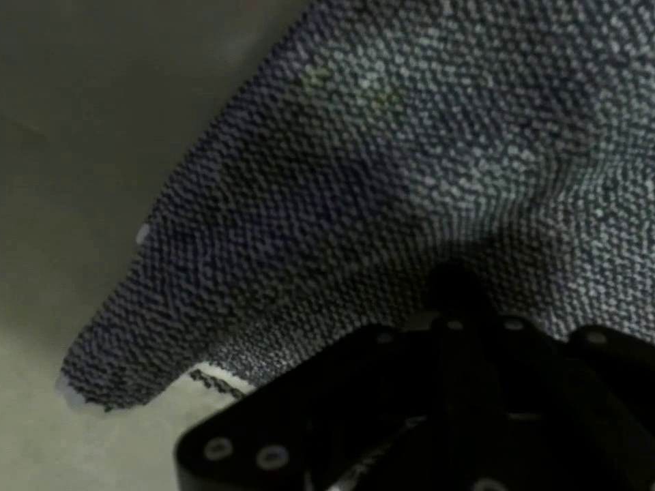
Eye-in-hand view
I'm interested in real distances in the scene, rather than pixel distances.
Query: Pixel (105, 466) to pixel (205, 315), how far?
Result: approx 14.9 cm
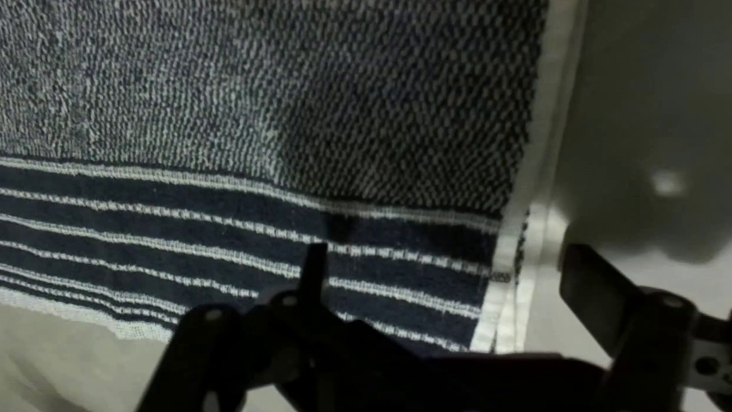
Query: Pixel (156, 267) to pixel (394, 286), how far?
Result: approx 13.5 cm
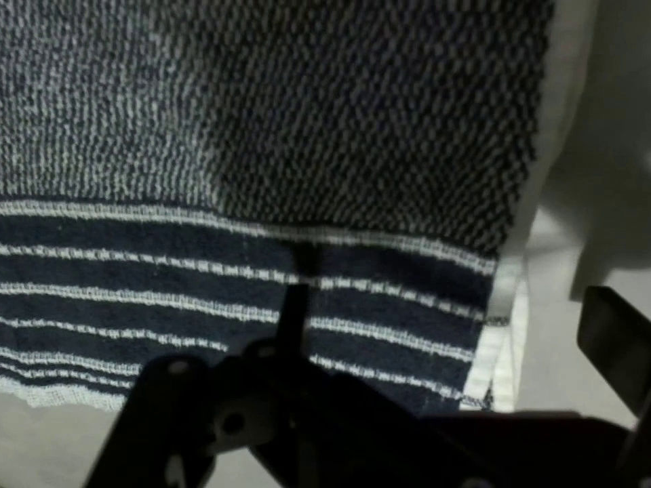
Query: Pixel (32, 285) to pixel (283, 121), how far?
Result: approx 14.1 cm
